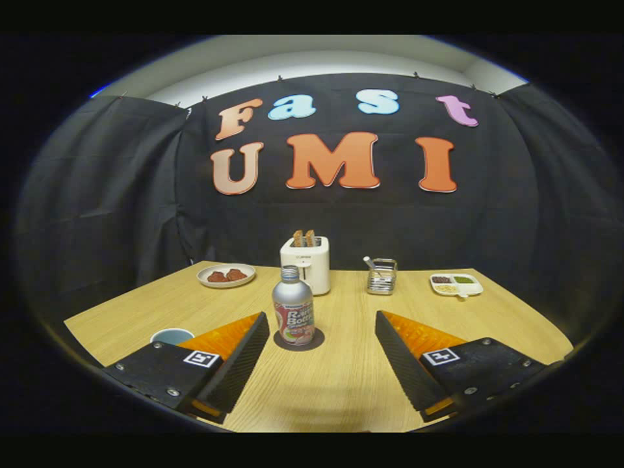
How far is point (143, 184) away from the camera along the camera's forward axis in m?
0.796

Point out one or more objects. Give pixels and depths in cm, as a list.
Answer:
- light wooden table [343,384]: 24.0 cm
- silver metal bottle [293,314]: 32.8 cm
- white toaster [307,264]: 58.4 cm

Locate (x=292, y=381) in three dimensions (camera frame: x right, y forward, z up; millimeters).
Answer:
(-33, 250, -268)

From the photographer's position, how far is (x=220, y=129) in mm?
900

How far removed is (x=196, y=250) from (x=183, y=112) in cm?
99.6

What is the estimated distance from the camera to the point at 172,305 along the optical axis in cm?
48.3

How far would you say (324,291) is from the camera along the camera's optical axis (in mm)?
605

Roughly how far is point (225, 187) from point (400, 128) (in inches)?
33.99

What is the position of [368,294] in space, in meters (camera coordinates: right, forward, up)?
(0.170, 0.596, -0.209)

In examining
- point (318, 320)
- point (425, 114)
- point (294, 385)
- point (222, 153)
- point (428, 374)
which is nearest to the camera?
point (428, 374)

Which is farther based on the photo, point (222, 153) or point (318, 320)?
point (222, 153)

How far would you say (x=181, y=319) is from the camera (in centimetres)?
41.4

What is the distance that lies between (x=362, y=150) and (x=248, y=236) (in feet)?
2.201

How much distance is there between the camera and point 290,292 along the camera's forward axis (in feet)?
1.070

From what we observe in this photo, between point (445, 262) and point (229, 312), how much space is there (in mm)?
845

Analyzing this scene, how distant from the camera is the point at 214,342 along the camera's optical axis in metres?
0.094

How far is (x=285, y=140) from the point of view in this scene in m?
0.834

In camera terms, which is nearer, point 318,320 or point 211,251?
point 318,320
